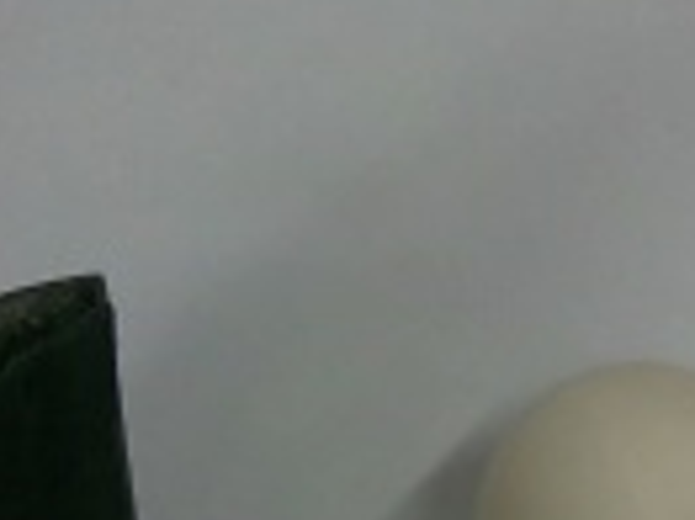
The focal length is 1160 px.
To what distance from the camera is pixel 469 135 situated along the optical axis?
7.46 inches

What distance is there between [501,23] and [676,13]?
31 mm

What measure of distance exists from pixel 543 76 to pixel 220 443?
0.261ft

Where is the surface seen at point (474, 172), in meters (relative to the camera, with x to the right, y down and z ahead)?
(0.021, -0.014, 0.186)

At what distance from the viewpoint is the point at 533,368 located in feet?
0.557

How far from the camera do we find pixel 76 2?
21.0cm

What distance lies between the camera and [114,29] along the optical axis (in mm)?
207

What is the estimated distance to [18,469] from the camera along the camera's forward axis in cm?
7.9

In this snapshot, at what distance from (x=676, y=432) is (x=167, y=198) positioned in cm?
9.6

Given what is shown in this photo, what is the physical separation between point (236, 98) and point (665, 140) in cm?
7.1

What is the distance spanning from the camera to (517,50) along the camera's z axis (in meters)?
0.196

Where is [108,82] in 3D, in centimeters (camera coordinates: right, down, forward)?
(-3.8, -2.9, 20.1)

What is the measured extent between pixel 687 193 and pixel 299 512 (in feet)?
0.255

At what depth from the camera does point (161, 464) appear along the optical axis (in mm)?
170

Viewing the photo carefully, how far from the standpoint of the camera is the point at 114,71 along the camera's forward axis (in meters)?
0.202

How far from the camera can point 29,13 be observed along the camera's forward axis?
21.0 centimetres

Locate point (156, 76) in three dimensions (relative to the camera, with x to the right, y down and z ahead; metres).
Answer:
(-0.030, -0.030, 0.201)
